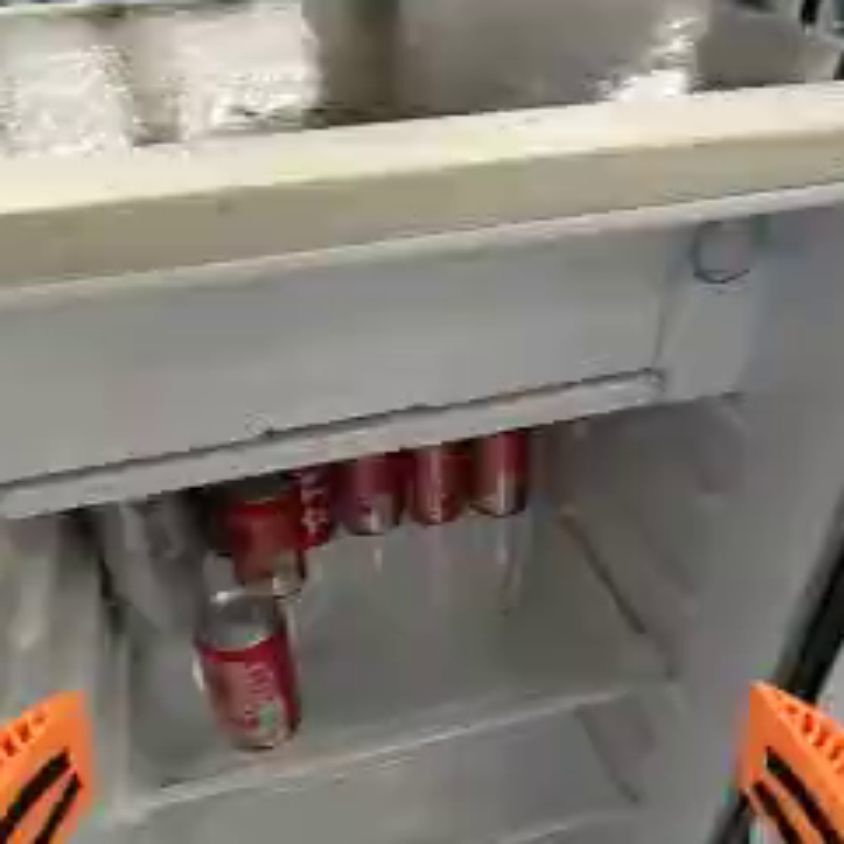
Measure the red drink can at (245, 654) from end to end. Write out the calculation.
Real size ≈ 10.7 cm
Endpoints: (232, 589), (264, 747)
Size in pixels = √((264 − 232)² + (747 − 589)²) = 161 px
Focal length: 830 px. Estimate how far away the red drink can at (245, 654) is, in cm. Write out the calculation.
Depth = focal length × real size / size in pixels = 830 × 10.7 / 161 = 55.2 cm
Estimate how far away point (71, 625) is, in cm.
50.7
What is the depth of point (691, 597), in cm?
54.7
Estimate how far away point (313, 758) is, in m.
0.540
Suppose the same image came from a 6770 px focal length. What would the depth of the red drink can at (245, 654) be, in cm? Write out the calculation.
Depth = focal length × real size / size in pixels = 6770 × 10.7 / 161 = 449.9 cm
